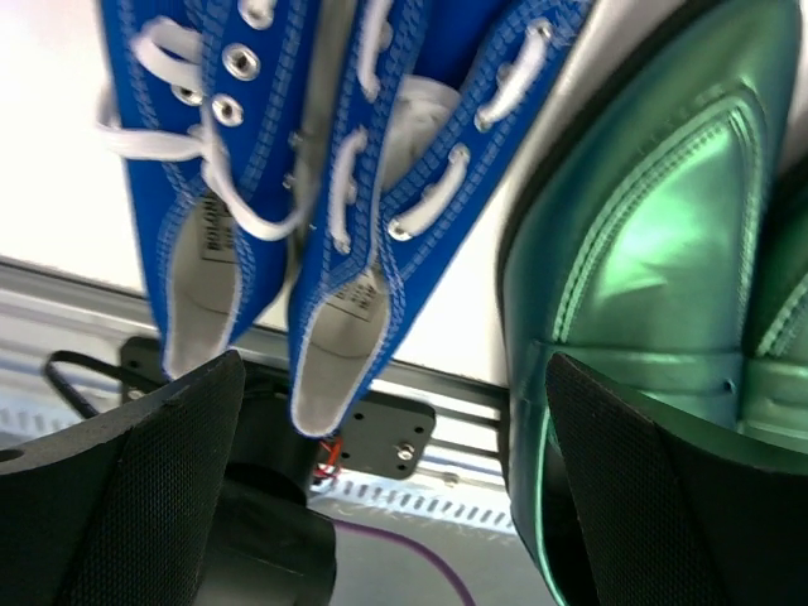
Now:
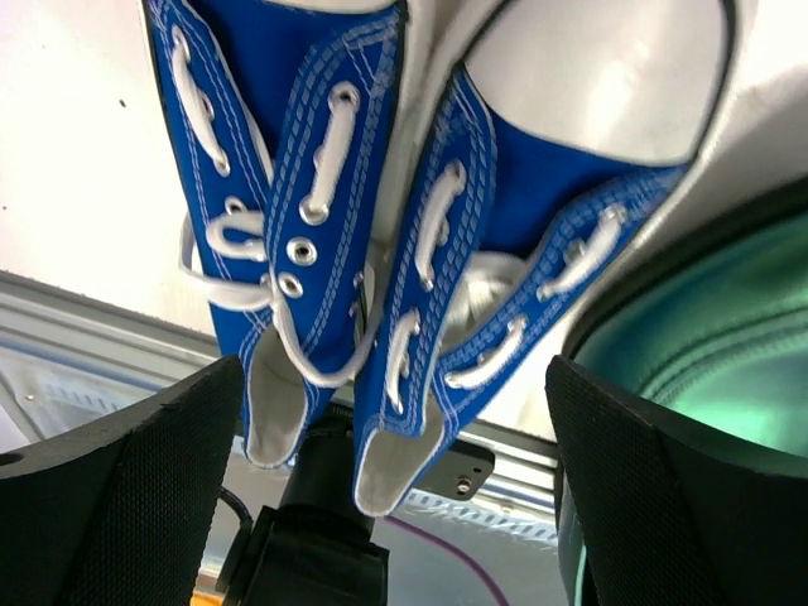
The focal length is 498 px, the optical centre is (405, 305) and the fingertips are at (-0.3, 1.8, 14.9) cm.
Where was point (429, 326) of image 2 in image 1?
[373, 143]
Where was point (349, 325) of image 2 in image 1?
[290, 164]
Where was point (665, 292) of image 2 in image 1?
[590, 141]
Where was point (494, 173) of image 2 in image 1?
out of view
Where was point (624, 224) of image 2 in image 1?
[548, 42]
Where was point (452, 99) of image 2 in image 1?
out of view
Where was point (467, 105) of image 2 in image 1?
out of view
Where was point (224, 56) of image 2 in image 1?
out of view
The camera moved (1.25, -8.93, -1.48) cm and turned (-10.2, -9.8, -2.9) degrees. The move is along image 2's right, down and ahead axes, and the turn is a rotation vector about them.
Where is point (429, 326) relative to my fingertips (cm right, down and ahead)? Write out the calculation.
In image 1: (373, 143)
Lens distortion: small
Corrected for the turn = (373, 143) rotated by (10.2, 9.8, 2.9) degrees = (471, 37)
Disparity in y = 37 − 326 = -289 px
Pixels from centre = 37 − 305 = -268 px
Depth = (focal length × move down − pixels from centre × move ahead) ÷ disparity = (498 × (-8.93) − (-268) × (-1.48)) ÷ (-289) = (-4447.14 − 396.64) ÷ (-289) = -4843.78 ÷ (-289) = 16.8 cm
Right of the camera = (x − centre x) × depth ÷ focal length = (429 − 405) × 16.8 ÷ 498 = 0.8 cm
Down from the camera = (y − centre y) × depth ÷ focal length = (326 − 305) × 16.8 ÷ 498 = 0.7 cm
Offset = (right, down, depth) − fingertips = (0.8, 0.7, 16.8) − (-0.3, 1.8, 14.9) = (1.1, -1.1, 1.9) cm
If I closed now, would that point be between the fingertips? no
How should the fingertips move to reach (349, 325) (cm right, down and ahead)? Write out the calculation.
In image 1: (290, 164)
Lens distortion: small
Corrected for the turn = (290, 164) rotated by (10.2, 9.8, 2.9) degrees = (382, 63)
Disparity in y = 63 − 325 = -262 px
Pixels from centre = 63 − 305 = -242 px
Depth = (focal length × move down − pixels from centre × move ahead) ÷ disparity = (498 × (-8.93) − (-242) × (-1.48)) ÷ (-262) = (-4447.14 − 358.16) ÷ (-262) = -4805.3 ÷ (-262) = 18.3 cm
Right of the camera = (x − centre x) × depth ÷ focal length = (349 − 405) × 18.3 ÷ 498 = -2.1 cm
Down from the camera = (y − centre y) × depth ÷ focal length = (325 − 305) × 18.3 ÷ 498 = 0.7 cm
Offset = (right, down, depth) − fingertips = (-2.1, 0.7, 18.3) − (-0.3, 1.8, 14.9) = (-1.8, -1.1, 3.4) cm
If I closed now, would that point be between the fingertips? no
